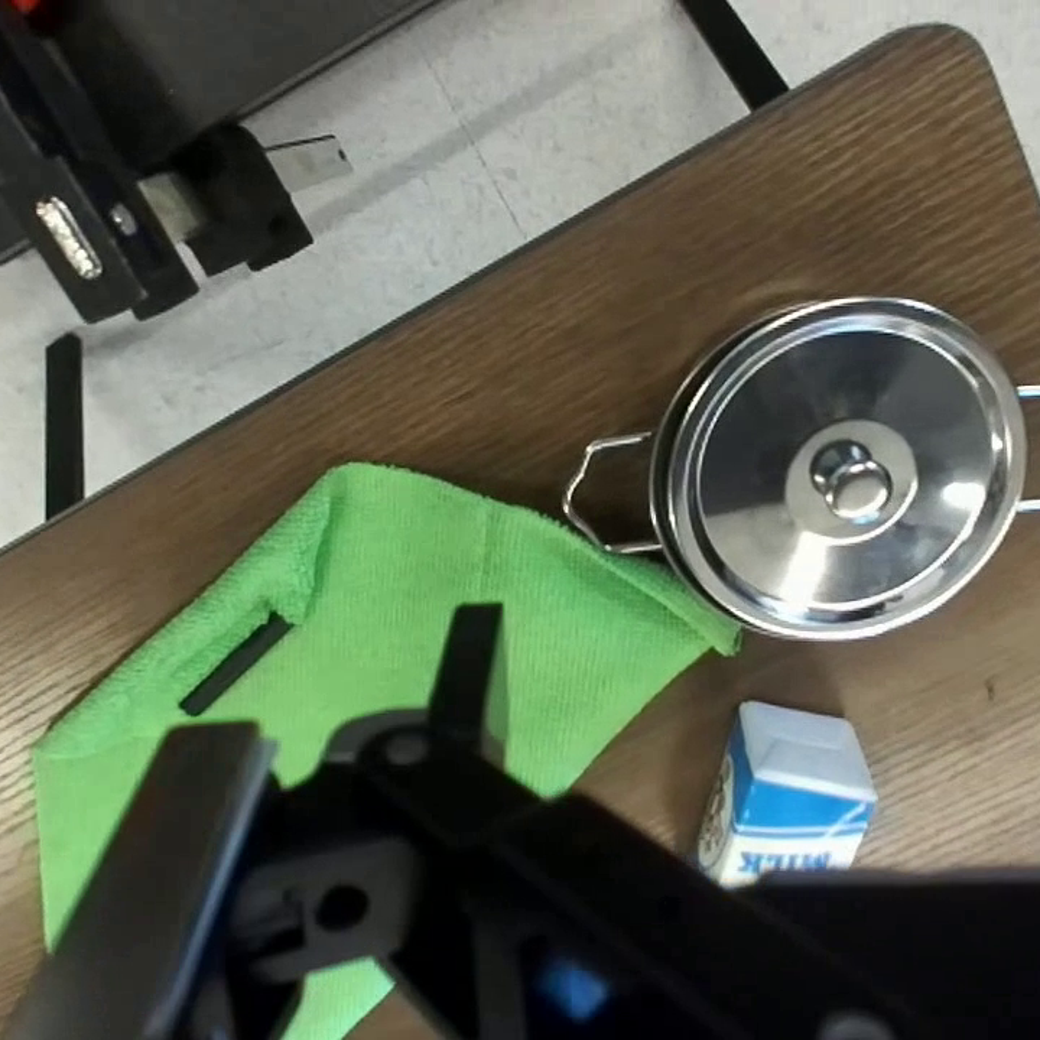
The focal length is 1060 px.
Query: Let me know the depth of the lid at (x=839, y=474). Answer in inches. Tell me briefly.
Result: From the viewpoint of this photo, the lid at (x=839, y=474) is 11.4 inches away.
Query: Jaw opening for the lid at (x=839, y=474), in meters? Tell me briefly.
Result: The span of the lid at (x=839, y=474) from edge to edge is 0.101 meters.
